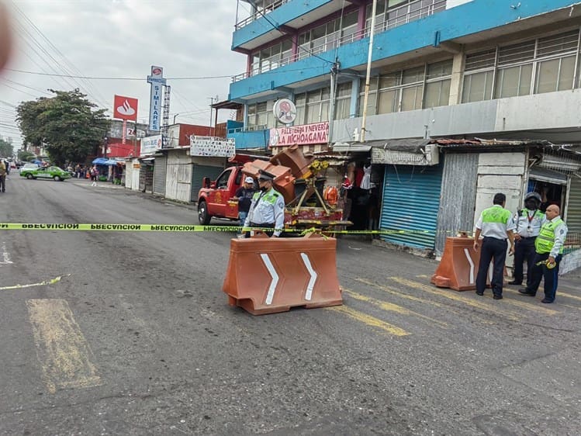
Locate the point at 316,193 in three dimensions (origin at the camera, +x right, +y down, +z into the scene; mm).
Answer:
(715, -663, 12015)

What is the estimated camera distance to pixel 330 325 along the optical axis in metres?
5.42

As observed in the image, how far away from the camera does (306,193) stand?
1180 cm

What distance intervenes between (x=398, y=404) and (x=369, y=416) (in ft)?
1.09

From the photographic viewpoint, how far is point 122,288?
21.5 feet

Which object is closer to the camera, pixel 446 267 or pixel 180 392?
pixel 180 392

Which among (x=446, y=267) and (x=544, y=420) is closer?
(x=544, y=420)

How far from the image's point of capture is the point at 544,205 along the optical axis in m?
11.5

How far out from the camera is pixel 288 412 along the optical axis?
3.32 metres

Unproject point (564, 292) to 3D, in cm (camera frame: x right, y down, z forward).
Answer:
(533, 144, 863)

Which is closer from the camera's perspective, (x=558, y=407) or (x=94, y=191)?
(x=558, y=407)

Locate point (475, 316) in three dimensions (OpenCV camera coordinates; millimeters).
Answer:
(2621, 1387, 6267)

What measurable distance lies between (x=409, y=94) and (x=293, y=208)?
9767mm

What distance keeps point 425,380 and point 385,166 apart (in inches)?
436

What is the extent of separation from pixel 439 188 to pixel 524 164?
2.55 metres

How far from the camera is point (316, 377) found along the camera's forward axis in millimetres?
3937

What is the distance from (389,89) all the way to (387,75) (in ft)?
2.19

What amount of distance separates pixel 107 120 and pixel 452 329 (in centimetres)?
6352

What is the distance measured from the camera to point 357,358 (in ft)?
14.5

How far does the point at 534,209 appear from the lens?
8355mm

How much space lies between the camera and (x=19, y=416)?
10.0 feet

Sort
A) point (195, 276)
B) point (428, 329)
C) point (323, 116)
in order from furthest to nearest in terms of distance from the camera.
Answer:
point (323, 116) > point (195, 276) > point (428, 329)

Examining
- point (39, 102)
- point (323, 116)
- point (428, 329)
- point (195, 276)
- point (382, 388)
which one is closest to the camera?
point (382, 388)
